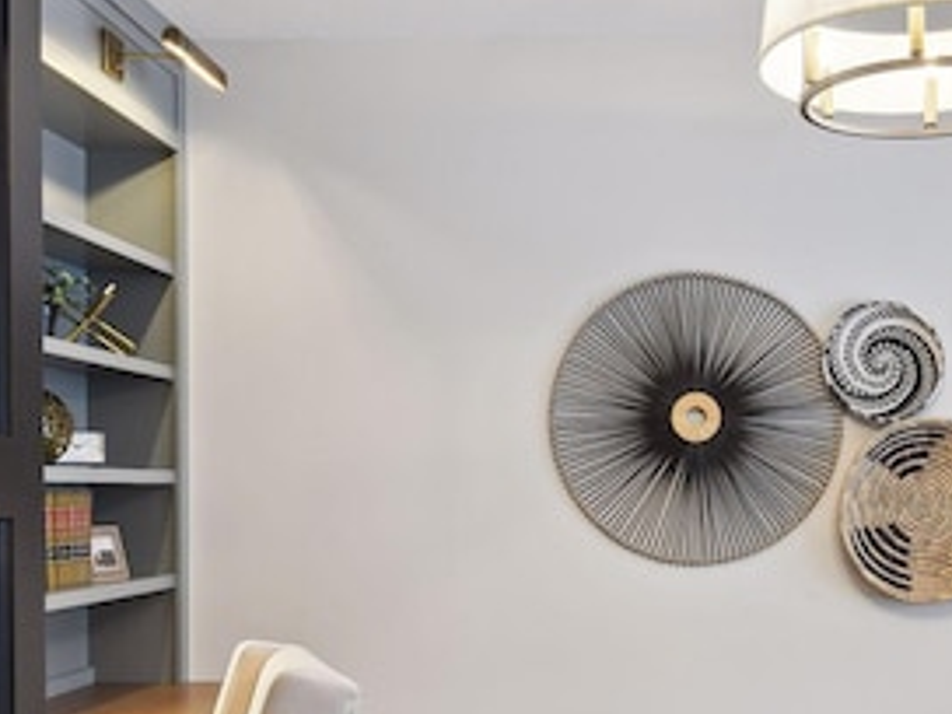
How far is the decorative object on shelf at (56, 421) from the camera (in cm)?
331.6
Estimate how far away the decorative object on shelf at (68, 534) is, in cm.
338.0
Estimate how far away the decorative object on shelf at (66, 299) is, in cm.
343.0
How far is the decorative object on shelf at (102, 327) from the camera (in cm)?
362.5
